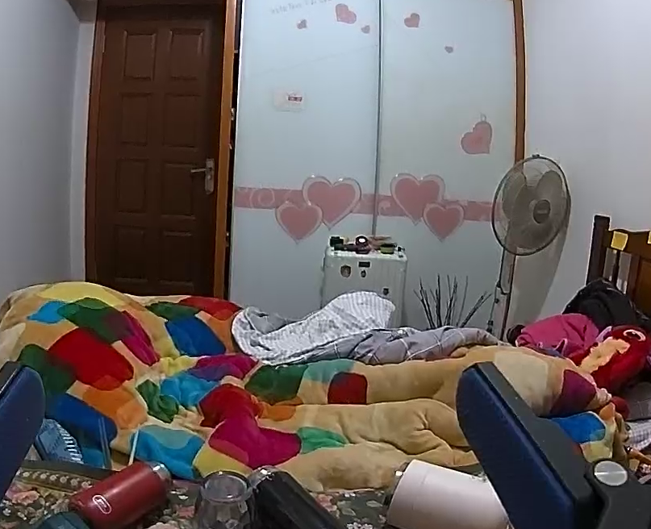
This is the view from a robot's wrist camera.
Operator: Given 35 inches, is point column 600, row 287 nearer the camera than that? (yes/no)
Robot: No
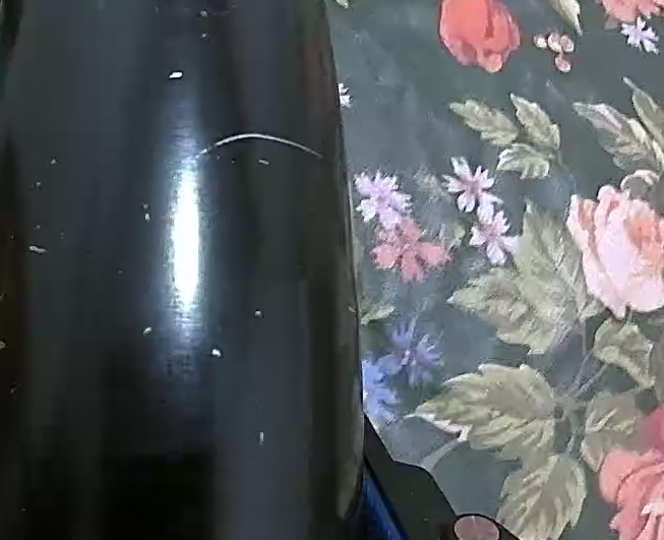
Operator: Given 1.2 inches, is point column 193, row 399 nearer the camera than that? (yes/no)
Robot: No
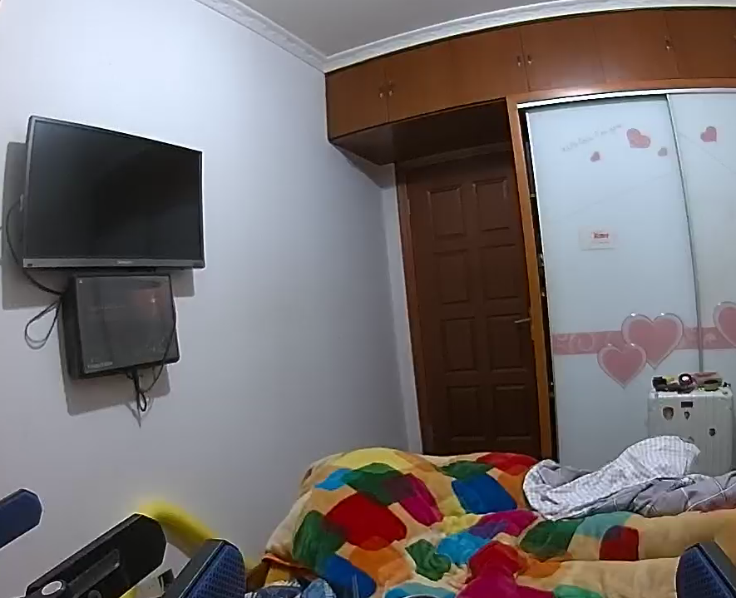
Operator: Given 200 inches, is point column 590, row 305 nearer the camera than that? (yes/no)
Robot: Yes
